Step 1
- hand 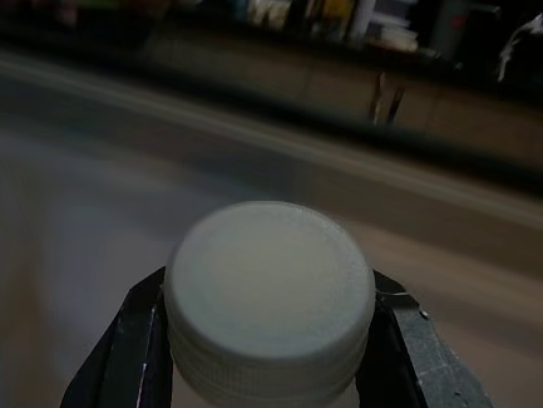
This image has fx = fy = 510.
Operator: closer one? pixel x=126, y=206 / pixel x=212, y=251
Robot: pixel x=212, y=251
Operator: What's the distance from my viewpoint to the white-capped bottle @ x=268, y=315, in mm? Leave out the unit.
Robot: 81
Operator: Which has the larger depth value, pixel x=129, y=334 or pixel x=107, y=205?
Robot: pixel x=107, y=205
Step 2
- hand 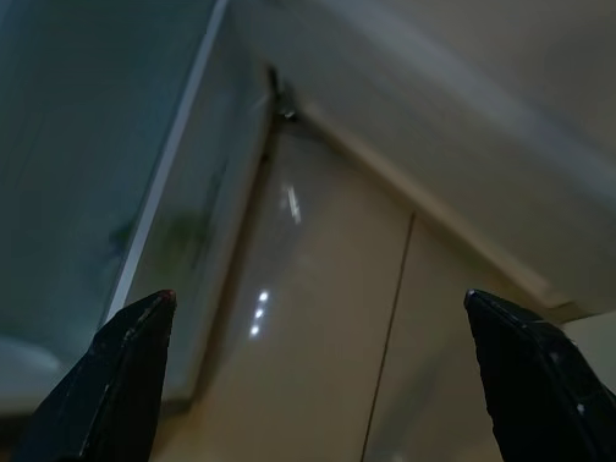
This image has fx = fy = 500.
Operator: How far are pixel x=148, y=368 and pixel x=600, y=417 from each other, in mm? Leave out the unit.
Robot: 72
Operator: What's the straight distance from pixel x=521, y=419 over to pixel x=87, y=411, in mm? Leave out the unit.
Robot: 70
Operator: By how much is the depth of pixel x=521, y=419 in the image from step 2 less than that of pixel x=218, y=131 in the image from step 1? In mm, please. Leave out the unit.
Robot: 84
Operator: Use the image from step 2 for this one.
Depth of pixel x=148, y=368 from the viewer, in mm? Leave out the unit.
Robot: 88
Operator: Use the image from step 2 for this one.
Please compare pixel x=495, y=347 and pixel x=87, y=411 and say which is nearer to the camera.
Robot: pixel x=87, y=411
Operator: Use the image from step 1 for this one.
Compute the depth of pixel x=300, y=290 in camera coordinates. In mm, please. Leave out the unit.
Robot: 85
